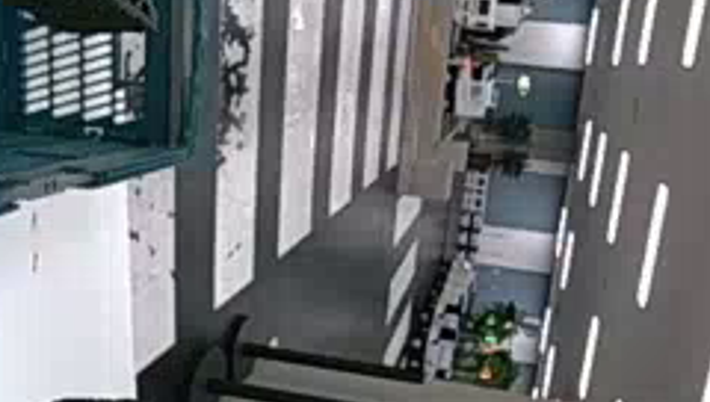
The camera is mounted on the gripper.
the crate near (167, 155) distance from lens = 0.46 m
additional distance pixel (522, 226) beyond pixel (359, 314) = 8.14 m
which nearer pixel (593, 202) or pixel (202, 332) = pixel (202, 332)
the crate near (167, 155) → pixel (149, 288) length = 1.88 m
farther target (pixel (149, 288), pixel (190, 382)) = pixel (190, 382)
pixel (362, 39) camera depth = 4.57 m
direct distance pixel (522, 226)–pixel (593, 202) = 3.54 m
